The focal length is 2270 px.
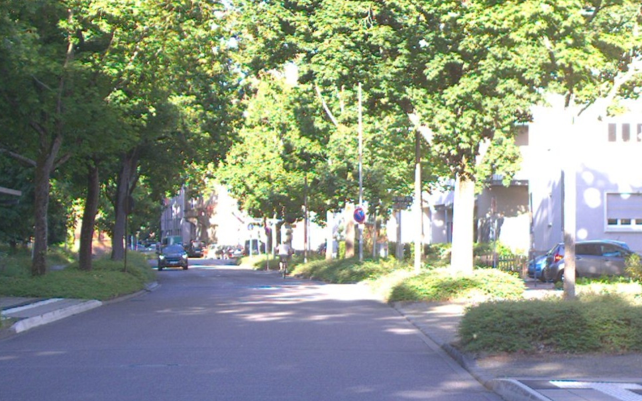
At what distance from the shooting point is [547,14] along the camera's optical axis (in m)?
29.4

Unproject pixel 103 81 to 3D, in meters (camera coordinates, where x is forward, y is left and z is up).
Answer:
(59.52, 5.69, 3.09)

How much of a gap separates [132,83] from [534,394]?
123 ft

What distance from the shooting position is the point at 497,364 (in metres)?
27.3

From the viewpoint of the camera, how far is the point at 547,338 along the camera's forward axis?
29.1 metres

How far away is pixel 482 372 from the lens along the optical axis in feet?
87.5

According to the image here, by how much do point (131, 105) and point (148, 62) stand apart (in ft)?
3.83

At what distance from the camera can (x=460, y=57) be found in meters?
52.0

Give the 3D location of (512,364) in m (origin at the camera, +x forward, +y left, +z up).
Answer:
(26.96, -2.28, -1.94)

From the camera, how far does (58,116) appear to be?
58.4 m

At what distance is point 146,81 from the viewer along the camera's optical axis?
192 feet

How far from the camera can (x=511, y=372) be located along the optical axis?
25799 mm

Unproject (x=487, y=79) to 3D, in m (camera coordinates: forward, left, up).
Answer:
(52.04, -3.83, 2.75)

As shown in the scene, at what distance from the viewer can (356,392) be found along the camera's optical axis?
22600mm
